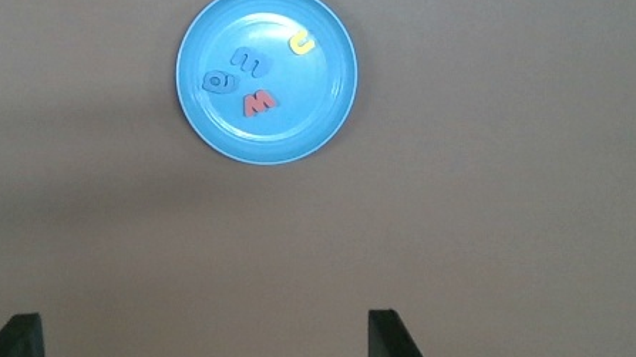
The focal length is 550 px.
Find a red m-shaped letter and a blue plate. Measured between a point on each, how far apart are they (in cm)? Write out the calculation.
Red m-shaped letter: at (261, 101), depth ≈ 62.0 cm
Blue plate: at (266, 63), depth ≈ 61.3 cm
Offset in the image plane ≈ 4.3 cm
Depth offset = 62.0 - 61.3 = 0.7 cm
Total distance = √(offset in the image plane² + depth offset²) = √(4.3² + 0.7²) = 4.4 cm
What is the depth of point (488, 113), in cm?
62.2
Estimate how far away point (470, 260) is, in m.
0.65
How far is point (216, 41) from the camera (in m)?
0.61
